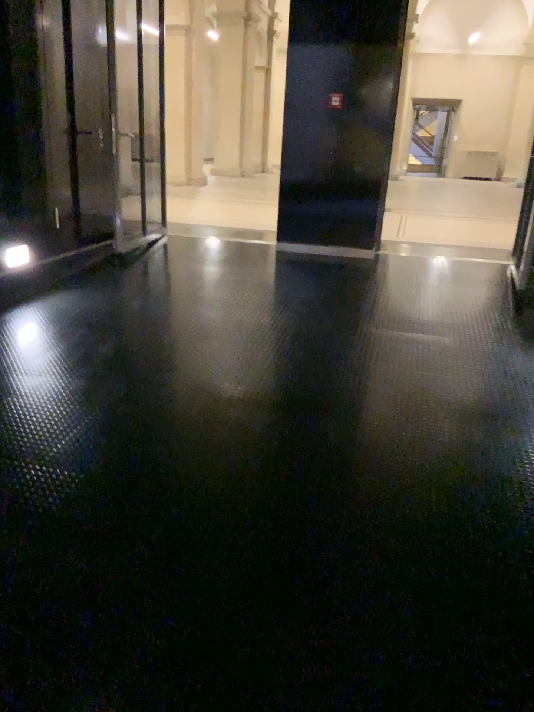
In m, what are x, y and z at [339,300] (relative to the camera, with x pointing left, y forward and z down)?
(-0.58, 4.70, -0.38)

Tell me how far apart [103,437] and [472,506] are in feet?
5.35

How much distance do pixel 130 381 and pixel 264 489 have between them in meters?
1.19

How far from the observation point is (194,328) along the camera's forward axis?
406 centimetres

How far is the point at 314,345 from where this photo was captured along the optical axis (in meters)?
3.84

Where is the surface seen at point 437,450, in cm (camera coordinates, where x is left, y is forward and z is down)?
(-79, 273, 47)

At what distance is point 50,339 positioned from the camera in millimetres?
3842

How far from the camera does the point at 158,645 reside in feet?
5.59

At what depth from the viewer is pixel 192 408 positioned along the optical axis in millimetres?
3023

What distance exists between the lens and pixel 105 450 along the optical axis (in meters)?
2.62

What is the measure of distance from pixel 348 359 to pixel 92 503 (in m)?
1.88

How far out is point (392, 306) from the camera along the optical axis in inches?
184

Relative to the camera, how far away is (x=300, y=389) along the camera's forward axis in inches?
128

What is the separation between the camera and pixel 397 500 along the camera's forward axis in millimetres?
2367

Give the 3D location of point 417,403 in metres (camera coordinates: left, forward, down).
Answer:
(-0.80, 3.15, 0.29)
